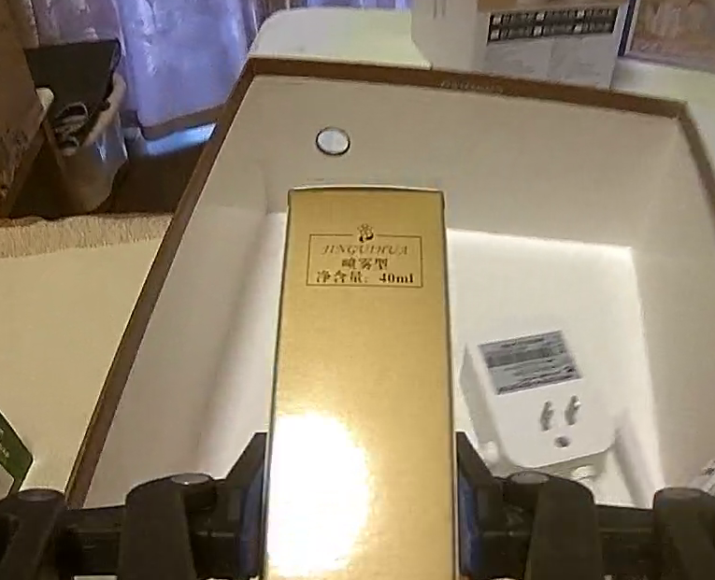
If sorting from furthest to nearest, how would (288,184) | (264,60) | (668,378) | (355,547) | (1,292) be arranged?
(1,292) > (288,184) > (264,60) > (668,378) > (355,547)

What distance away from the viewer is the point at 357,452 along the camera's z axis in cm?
12.3

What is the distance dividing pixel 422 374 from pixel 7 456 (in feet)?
1.937

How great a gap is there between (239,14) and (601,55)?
1.199 m

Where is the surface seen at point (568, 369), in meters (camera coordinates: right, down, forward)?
(0.104, 0.039, 0.331)

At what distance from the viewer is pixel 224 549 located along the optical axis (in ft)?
0.337

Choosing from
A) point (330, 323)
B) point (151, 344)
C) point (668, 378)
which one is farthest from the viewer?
point (668, 378)

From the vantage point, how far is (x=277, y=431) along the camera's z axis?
12.5 cm

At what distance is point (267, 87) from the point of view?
14.72 inches

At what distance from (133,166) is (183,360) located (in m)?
1.524

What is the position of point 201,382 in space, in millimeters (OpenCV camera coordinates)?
(-77, 46, 338)

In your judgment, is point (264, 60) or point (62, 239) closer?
point (264, 60)

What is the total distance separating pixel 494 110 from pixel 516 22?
142 millimetres

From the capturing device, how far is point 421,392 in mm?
128

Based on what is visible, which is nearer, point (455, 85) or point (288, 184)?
point (455, 85)

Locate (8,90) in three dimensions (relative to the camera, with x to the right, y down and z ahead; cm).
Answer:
(-57.1, -32.5, 100.8)

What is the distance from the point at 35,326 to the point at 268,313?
475 mm

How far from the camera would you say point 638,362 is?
0.375 metres

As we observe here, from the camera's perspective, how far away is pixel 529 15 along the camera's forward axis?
465 millimetres

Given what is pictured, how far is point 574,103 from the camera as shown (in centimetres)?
35.7

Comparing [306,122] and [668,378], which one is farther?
[306,122]

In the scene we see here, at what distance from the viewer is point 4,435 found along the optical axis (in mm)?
582

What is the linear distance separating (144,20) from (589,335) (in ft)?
4.744
